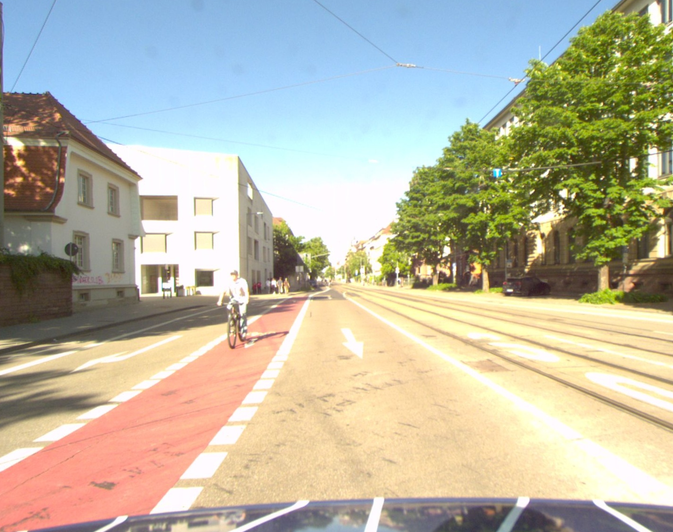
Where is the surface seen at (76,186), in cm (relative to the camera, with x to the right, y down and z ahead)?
(-1226, -375, 2217)

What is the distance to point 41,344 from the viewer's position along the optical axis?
12.8 m

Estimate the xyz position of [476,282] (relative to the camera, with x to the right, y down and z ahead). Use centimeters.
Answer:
(1966, 235, 5740)

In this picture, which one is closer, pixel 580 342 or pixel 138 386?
pixel 138 386

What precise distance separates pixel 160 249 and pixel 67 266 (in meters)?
24.5

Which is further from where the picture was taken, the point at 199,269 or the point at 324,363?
the point at 199,269

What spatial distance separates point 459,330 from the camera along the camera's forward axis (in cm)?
1244

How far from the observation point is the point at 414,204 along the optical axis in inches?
2065

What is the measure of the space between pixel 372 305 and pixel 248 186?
29.0m

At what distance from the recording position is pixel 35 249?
1999 centimetres

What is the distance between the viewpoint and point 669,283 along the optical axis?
911 inches

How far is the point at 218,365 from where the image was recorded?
29.1 ft

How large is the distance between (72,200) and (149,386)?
1792 centimetres

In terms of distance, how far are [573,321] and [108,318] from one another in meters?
19.1

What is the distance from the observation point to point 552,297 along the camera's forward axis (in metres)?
29.5

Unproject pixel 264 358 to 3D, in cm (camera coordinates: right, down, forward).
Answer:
(-149, 201, 936)

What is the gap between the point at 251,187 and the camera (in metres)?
51.9

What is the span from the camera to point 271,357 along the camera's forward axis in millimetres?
9428

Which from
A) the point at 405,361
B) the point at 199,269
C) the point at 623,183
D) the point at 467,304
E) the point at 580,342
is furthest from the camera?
the point at 199,269

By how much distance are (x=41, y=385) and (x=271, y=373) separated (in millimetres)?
3926

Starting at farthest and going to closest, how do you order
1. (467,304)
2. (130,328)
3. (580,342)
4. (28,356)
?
(467,304)
(130,328)
(28,356)
(580,342)

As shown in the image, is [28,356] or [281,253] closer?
[28,356]

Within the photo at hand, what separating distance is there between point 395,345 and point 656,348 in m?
5.76
